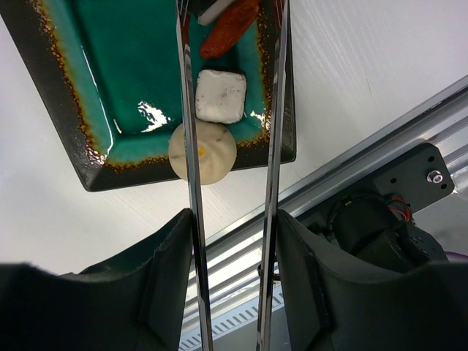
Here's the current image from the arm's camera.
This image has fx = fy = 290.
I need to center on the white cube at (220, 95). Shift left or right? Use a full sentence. Measured against the claw, the white cube at (220, 95) lies left.
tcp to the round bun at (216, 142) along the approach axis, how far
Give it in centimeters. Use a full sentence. In the pointing direction, the distance still to close between the jaws and the round bun at (216, 142) is 9.2 centimeters.
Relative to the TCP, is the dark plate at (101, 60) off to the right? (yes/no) no
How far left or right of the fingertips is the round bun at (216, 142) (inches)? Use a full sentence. With respect to the gripper tips, the lateral displacement of the round bun at (216, 142) is 0.6 inches to the left.
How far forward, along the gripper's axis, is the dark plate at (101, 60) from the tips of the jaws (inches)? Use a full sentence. To be level with the dark plate at (101, 60), the gripper must still advance 5.7 inches.
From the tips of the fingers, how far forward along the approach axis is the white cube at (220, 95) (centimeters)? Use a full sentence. Moving straight along its axis, the tool tip reaches the level of the white cube at (220, 95) after 11.6 centimeters.
